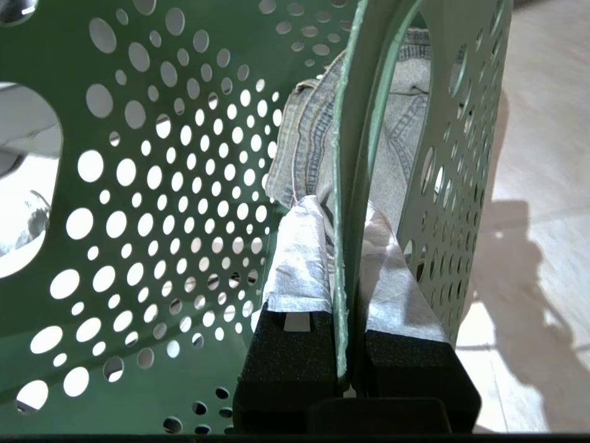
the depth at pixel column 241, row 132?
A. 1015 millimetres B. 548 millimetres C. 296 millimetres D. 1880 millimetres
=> C
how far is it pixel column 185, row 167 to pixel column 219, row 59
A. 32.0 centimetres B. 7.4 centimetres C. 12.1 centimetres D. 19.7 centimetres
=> B
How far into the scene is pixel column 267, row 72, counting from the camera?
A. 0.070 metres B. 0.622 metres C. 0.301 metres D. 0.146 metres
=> C
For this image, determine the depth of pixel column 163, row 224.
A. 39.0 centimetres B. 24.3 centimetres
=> B
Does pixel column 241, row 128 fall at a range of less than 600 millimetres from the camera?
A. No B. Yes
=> B
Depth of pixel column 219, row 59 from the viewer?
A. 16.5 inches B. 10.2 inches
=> B
